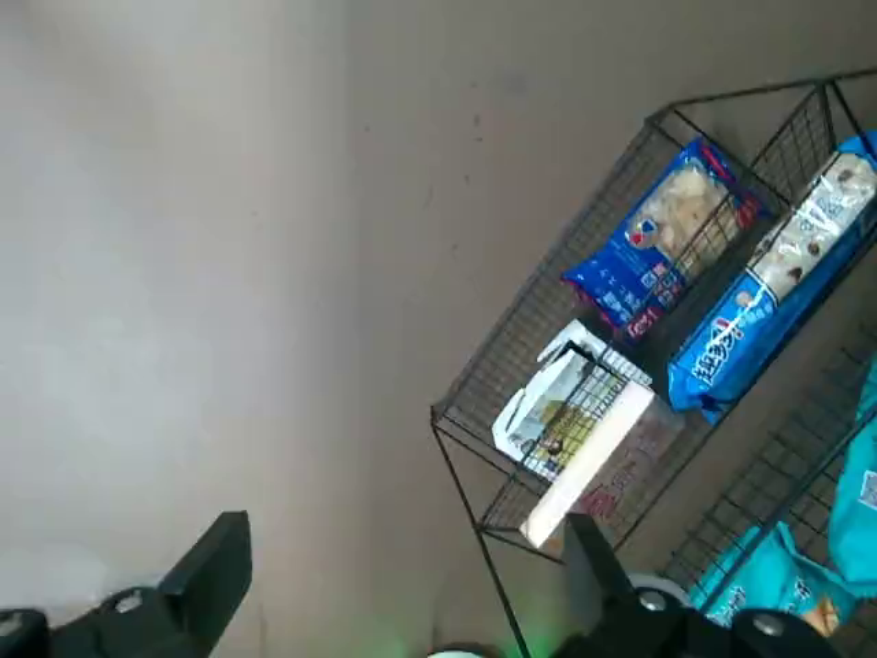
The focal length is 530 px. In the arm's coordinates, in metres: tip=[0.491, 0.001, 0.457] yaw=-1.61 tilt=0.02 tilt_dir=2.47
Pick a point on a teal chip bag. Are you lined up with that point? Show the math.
Teal chip bag: pixel (854, 513)
Where the gripper would land: (438, 327)
Gap right in the image ≈ 0.194 m
Gap up in the image ≈ -0.038 m
Image right, in the arm's axes = (cos(yaw), sin(yaw)) = (cos(-1.61), sin(-1.61)) = (-0.039, -0.999)
Image up, in the arm's axes = (-sin(yaw), cos(yaw)) = (0.999, -0.039)
Move = gap right · image right + gap up · image up = 0.194 · (-0.039, -0.999) + (-0.038) · (0.999, -0.039) = (-0.046, -0.192) m
Target = tip + move = (0.491, 0.001) + (-0.046, -0.192) = (0.445, -0.191) m
Distance to move = √((-0.046)² + (-0.192)²) = 0.197 m
Lined up (within 0.02 m)? 0.197 ≥ 0.02, so no
